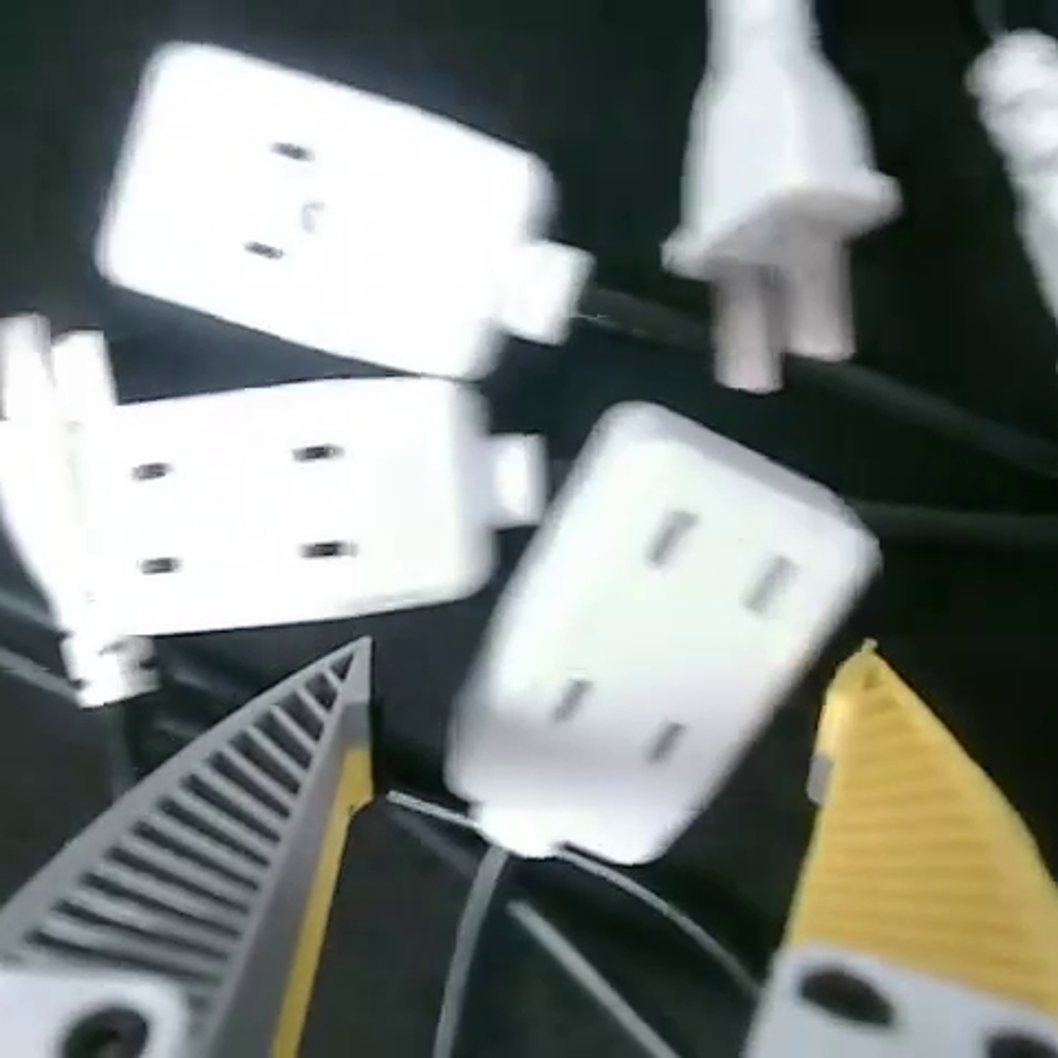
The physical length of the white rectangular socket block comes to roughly 2.1 in.
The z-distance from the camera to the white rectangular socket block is 4.2 in.
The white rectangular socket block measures 1.3 in across.
